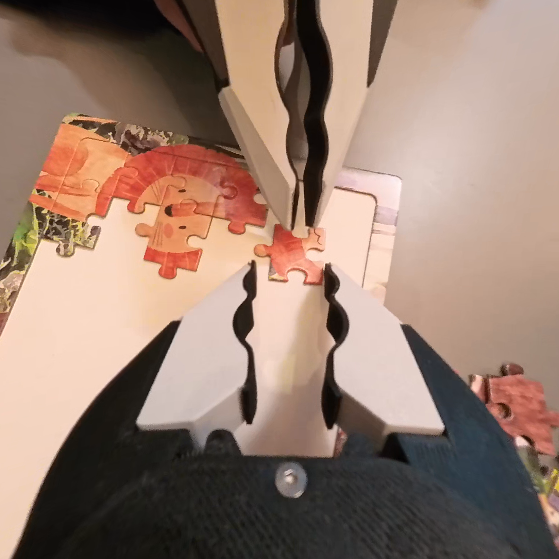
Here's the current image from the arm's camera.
Need depth of point (4, 308) from the camera. Use centimeters.
approximately 15.9 cm
Let me know the depth of point (418, 528). Use centimeters.
approximately 4.1 cm
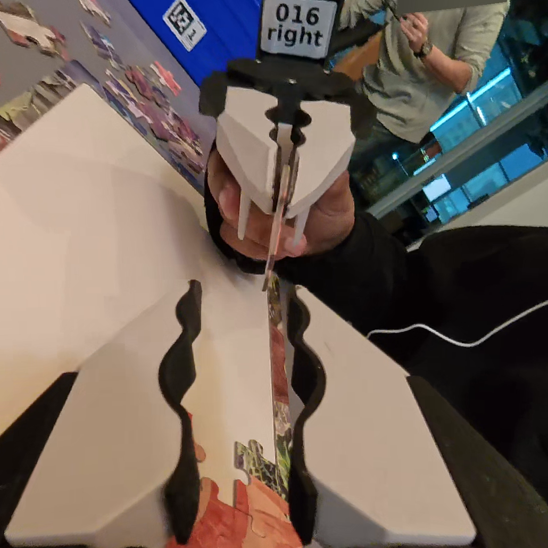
Need depth of point (162, 317) from the camera. Use centimeters.
approximately 11.0 cm
Let me know the depth of point (53, 214). Use centimeters.
approximately 19.6 cm
